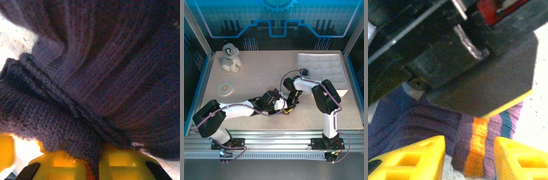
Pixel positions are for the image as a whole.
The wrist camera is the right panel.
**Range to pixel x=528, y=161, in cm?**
About 7 centimetres.

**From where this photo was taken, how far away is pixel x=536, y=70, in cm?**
About 14 centimetres.

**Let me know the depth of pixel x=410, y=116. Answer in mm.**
About 148 millimetres.

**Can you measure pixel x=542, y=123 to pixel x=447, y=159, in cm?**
About 9 centimetres.

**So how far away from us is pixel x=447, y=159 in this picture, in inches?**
About 6 inches.

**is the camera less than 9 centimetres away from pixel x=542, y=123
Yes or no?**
No.

